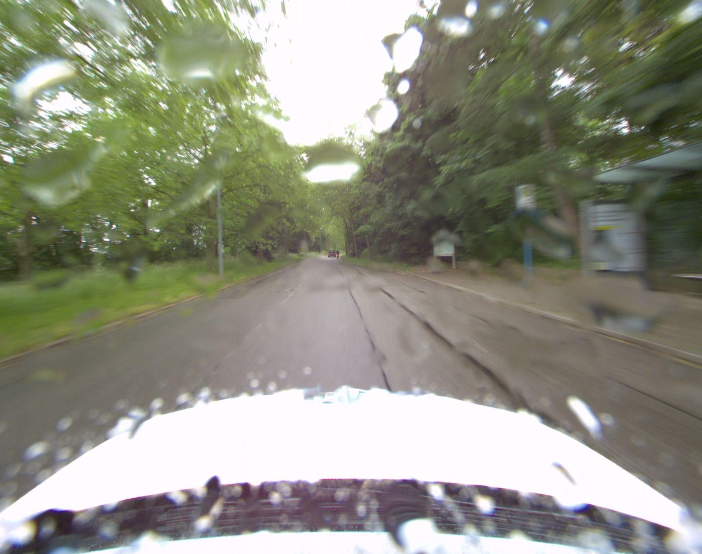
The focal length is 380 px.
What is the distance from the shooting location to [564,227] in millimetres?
13442

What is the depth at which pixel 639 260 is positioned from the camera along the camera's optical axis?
1006 centimetres

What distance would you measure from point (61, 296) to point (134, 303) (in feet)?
7.43

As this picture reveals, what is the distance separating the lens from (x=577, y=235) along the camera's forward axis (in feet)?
40.3

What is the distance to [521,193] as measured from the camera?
41.2ft

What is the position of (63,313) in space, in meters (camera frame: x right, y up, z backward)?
(-7.09, -0.88, -8.95)

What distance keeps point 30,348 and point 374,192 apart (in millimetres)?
24914

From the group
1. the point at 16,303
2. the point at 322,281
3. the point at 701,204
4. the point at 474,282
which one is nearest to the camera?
the point at 701,204

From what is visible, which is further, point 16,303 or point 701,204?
point 16,303

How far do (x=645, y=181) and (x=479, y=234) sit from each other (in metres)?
9.01

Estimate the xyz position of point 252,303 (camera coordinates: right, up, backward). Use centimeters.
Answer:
(-304, -79, -1144)

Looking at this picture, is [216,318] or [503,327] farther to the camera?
[216,318]

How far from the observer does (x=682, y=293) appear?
30.2ft

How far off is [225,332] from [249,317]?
1.70 m

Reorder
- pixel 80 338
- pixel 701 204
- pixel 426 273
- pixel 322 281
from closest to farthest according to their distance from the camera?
pixel 80 338 < pixel 701 204 < pixel 322 281 < pixel 426 273

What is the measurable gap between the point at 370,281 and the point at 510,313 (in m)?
10.3

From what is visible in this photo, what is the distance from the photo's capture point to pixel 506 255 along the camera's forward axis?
16.3 m

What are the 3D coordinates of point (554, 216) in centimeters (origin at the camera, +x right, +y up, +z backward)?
(705, 212, -1347)

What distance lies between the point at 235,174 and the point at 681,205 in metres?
23.1

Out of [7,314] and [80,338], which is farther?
[7,314]

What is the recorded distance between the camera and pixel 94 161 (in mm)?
11903

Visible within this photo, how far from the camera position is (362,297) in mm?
12591

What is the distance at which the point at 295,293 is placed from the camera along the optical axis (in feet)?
44.8
